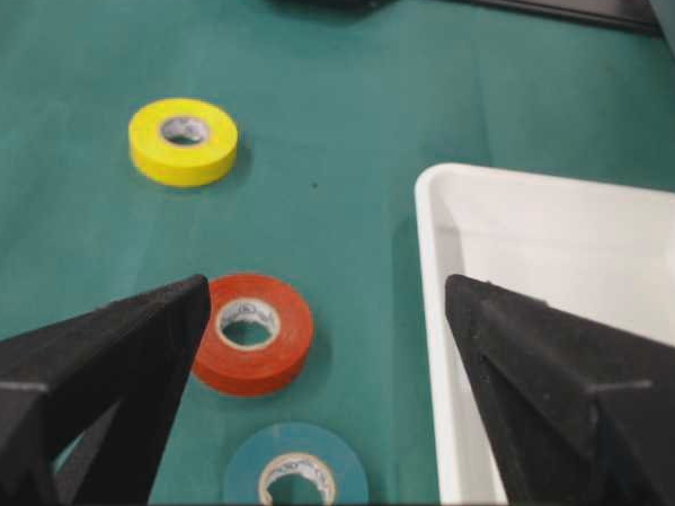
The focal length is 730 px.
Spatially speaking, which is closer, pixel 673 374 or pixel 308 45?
pixel 673 374

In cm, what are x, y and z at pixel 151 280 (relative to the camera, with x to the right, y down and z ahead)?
(-10.8, 1.6, 42.5)

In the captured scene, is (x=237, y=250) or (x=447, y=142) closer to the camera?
(x=237, y=250)

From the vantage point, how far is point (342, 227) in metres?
0.479

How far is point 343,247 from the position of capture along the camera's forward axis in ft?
1.534

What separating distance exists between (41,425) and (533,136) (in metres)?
0.540

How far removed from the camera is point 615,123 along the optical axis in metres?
0.610

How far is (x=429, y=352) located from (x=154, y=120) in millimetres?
243

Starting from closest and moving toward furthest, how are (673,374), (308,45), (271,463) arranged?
(673,374) < (271,463) < (308,45)

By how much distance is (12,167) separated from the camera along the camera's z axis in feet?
1.515

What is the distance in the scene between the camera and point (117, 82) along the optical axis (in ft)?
1.749

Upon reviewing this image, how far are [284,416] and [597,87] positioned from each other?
0.432 meters

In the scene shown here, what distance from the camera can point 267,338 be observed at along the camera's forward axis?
1.347 feet

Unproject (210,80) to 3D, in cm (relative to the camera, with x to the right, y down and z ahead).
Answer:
(-9.6, -12.9, 55.3)

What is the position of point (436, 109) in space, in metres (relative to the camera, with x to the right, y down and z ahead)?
(0.078, -0.113, 0.579)

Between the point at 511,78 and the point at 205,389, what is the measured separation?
394mm

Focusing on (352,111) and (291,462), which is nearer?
(291,462)

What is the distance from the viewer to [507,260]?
1.591ft

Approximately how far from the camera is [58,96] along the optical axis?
1.679ft

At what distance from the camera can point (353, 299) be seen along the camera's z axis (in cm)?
44.2

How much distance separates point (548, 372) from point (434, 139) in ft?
1.537

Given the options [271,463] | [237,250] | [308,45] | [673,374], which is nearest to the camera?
[673,374]

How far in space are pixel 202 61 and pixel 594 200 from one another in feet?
1.009
